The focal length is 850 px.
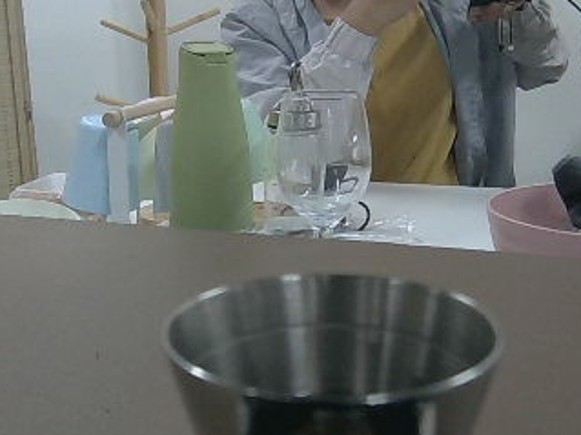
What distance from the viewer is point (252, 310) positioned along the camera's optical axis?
0.455ft

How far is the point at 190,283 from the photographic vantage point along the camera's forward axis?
506 mm

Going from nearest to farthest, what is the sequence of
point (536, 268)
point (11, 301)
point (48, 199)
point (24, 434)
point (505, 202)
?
point (24, 434) < point (11, 301) < point (536, 268) < point (505, 202) < point (48, 199)

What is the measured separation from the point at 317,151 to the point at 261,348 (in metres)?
0.560

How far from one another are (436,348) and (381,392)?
1.3cm

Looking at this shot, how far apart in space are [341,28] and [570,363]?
0.786 meters

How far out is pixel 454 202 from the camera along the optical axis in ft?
3.731

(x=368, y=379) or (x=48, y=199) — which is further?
(x=48, y=199)

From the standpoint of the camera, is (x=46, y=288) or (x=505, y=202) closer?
(x=46, y=288)

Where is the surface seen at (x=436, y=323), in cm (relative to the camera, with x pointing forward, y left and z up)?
(13.4, -2.3, -1.6)

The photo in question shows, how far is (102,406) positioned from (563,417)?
0.186 m

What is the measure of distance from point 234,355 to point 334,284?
2.1 cm

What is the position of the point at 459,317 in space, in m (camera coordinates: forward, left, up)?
(0.130, -0.026, -0.015)

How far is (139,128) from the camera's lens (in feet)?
2.655

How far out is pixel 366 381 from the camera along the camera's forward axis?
5.54 inches

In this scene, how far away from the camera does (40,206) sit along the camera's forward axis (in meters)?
0.855

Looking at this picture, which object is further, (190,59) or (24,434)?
(190,59)

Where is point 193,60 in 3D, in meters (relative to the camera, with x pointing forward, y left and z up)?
(0.656, 0.075, 0.122)

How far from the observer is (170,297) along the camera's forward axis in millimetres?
481

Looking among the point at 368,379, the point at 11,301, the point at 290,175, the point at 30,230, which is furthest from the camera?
the point at 290,175

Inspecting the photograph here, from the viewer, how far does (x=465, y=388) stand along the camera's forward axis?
0.343 feet

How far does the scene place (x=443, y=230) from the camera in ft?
3.290

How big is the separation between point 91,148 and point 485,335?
0.711 metres
